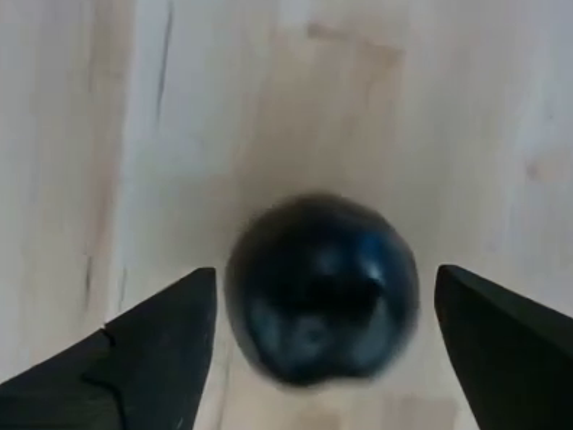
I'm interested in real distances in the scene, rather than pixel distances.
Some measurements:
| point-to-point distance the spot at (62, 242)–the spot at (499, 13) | 16.5cm |
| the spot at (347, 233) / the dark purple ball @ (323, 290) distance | 1.7cm |
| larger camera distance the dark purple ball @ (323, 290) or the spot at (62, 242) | the spot at (62, 242) |
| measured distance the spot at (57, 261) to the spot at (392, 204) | 11.7cm |
